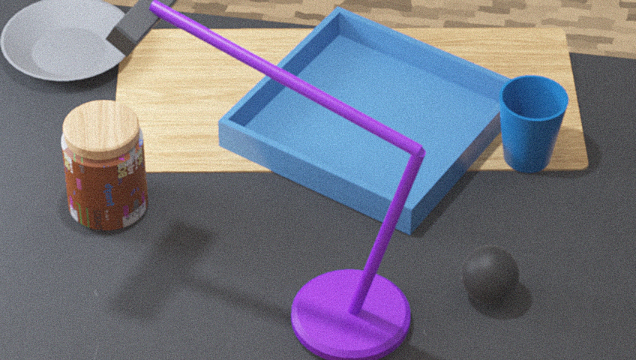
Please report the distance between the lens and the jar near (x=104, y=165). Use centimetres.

About 185 centimetres

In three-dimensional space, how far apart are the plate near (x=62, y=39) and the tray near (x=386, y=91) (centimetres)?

About 37 centimetres

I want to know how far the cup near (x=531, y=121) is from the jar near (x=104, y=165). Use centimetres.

About 43 centimetres

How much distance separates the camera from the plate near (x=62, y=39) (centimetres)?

About 213 centimetres

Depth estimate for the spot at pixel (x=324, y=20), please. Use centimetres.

About 211 centimetres

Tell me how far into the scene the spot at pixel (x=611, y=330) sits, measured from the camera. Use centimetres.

About 183 centimetres

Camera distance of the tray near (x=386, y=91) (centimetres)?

About 207 centimetres

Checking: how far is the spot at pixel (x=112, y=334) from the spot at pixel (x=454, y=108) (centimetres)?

About 47 centimetres

